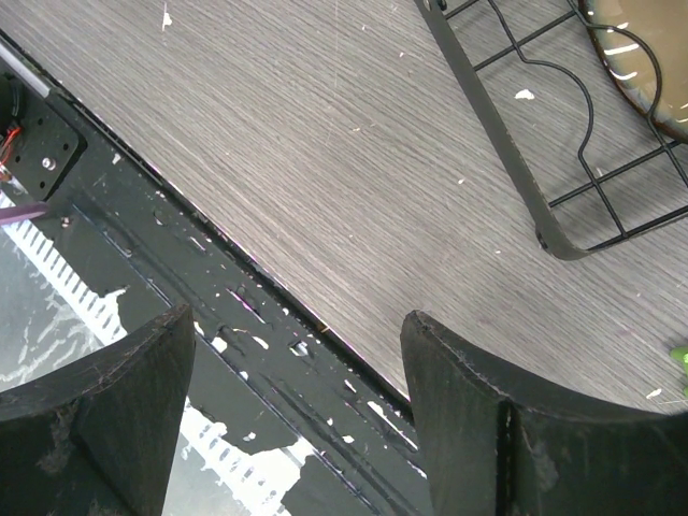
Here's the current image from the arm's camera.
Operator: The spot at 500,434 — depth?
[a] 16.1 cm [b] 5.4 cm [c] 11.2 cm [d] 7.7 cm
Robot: d
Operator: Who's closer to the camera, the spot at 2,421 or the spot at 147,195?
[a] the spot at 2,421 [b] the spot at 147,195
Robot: a
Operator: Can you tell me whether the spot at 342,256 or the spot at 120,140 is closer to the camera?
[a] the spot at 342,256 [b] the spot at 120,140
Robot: a
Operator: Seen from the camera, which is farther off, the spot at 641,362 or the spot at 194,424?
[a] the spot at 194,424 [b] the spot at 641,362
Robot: a
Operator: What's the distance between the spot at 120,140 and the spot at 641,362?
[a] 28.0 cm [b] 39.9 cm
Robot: b
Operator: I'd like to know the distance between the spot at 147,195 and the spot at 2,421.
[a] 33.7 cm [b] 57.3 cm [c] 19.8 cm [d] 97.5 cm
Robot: a
